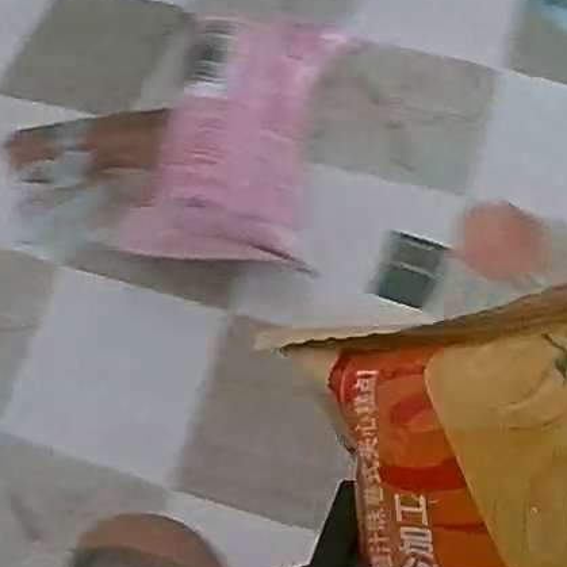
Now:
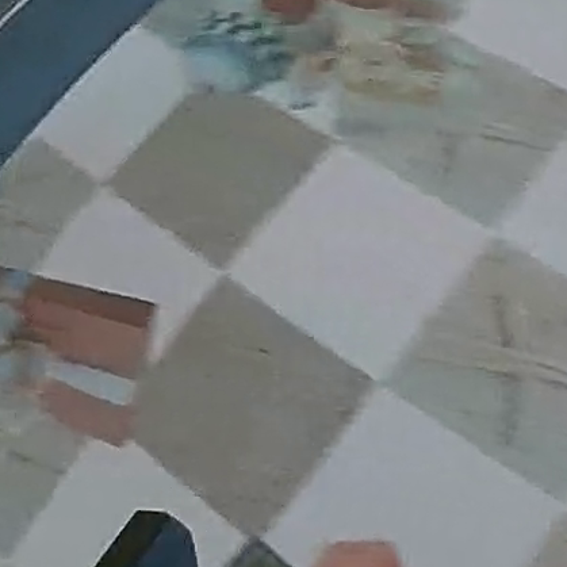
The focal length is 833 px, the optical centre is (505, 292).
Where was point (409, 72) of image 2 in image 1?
out of view
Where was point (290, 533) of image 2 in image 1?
out of view
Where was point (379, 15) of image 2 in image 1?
out of view
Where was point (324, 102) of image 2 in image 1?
out of view
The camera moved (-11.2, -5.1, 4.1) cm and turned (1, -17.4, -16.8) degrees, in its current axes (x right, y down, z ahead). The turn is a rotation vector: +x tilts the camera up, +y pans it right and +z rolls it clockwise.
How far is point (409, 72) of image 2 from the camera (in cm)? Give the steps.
Match in image 1: out of view, so can't triangulate
Estimated depth: about 29.2 cm
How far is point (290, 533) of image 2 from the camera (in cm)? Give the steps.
Match in image 1: out of view, so can't triangulate
Estimated depth: about 22.6 cm
